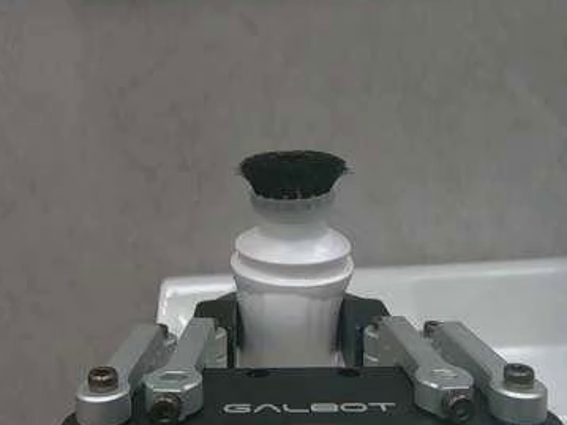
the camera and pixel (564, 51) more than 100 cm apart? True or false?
False
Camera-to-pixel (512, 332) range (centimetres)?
Around 53.2 cm
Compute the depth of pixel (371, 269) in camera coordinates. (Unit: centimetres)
Around 54.5 cm
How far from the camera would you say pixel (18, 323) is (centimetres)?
Around 57.4 cm
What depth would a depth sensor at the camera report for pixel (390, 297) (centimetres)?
Around 52.7 cm
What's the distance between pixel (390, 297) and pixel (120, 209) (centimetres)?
Around 24.4 cm
